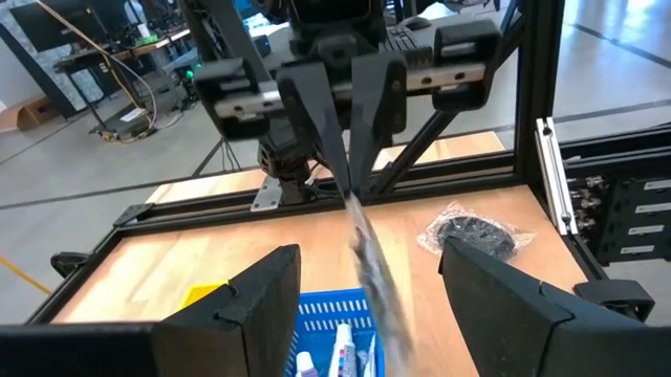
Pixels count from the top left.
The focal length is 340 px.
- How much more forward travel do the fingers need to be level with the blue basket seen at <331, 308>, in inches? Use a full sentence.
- The along-axis distance from the fingertips to the blue basket seen at <331, 308> works out to 7.8 in.
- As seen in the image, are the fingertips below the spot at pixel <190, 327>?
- No.
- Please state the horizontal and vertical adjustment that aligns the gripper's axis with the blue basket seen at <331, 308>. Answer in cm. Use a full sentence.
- The sideways and vertical offset from the gripper's axis to the blue basket seen at <331, 308> is 1.8 cm left and 18.2 cm down.
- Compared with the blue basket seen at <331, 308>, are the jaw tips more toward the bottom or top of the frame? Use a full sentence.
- The jaw tips are nearer the top of the frame than the blue basket seen at <331, 308>.
